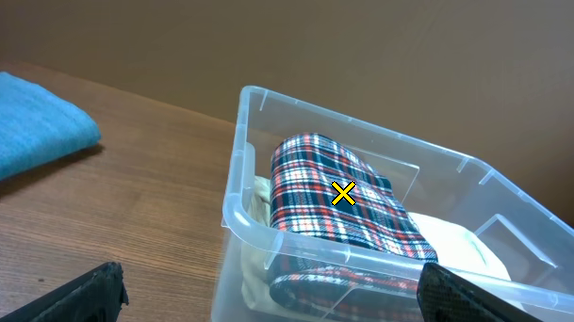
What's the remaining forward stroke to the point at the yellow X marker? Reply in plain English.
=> To be level with the point at the yellow X marker, the gripper must still advance 0.199 m.
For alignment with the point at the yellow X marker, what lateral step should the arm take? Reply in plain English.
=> With respect to the gripper tips, the lateral displacement of the point at the yellow X marker is 0.072 m to the right.
